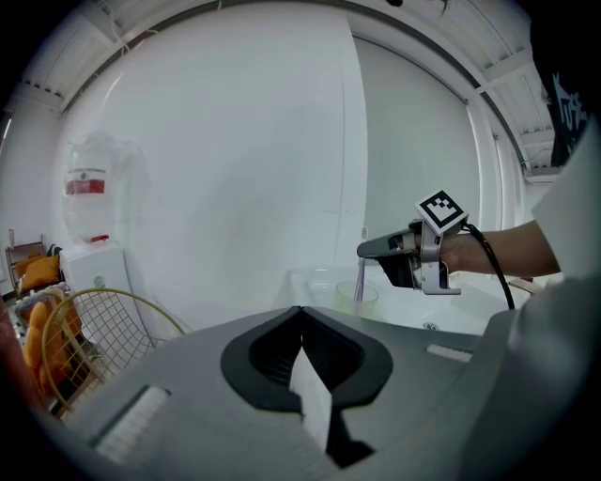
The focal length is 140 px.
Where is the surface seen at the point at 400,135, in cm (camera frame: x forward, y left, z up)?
(59.7, -56.2, 58.8)

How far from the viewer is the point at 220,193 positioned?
0.43 metres

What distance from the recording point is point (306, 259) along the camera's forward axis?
0.49 m

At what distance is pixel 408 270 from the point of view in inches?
8.86

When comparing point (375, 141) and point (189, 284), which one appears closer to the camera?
point (189, 284)

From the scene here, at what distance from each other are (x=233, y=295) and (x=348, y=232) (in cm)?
48.8

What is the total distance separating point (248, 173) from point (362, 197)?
1.308 feet

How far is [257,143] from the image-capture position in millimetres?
408

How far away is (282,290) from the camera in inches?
19.48

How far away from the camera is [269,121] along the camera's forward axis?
398 millimetres

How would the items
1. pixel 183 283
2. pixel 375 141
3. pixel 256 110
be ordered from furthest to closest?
pixel 375 141 → pixel 183 283 → pixel 256 110

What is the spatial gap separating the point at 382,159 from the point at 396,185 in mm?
156

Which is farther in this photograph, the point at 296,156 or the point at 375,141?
the point at 375,141

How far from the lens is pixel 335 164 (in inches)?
17.35

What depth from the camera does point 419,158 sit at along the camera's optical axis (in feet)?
2.06

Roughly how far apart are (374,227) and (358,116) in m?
0.50

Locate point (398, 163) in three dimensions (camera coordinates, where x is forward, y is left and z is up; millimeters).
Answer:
(621, -524, 406)

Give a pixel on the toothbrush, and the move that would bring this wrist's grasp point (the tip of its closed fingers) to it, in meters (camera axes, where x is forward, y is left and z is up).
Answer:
(360, 282), offset (0.146, -0.106, -0.030)
